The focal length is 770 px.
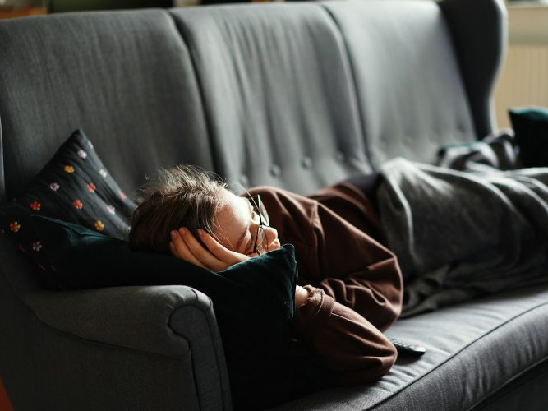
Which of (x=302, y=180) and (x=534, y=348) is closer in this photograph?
(x=534, y=348)

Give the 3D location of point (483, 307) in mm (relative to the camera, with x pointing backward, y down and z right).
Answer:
(-1698, 228, 467)

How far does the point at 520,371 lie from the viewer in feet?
5.04

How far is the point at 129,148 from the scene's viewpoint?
178cm

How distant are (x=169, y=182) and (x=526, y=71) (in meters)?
2.52

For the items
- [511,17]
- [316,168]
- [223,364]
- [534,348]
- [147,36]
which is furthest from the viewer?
[511,17]

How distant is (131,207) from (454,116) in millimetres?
1460

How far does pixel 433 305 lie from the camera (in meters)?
1.74

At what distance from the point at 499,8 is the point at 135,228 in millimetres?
1819

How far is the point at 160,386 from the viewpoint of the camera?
117 centimetres

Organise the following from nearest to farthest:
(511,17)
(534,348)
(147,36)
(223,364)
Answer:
(223,364)
(534,348)
(147,36)
(511,17)

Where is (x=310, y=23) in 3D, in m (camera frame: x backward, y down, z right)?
(-2.31, -0.55, 0.11)

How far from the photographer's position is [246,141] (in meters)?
2.05

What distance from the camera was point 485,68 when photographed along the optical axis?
2.69 meters

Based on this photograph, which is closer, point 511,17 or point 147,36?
point 147,36

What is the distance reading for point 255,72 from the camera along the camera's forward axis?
2102mm

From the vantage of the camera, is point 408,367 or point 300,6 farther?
point 300,6

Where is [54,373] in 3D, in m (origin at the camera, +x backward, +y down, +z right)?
(-1.39, 0.30, -0.40)

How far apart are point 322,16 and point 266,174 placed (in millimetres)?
594

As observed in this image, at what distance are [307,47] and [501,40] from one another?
2.66ft

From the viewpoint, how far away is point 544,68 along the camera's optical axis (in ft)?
11.1

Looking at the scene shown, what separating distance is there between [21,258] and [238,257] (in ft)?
1.49

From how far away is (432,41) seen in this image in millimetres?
2648
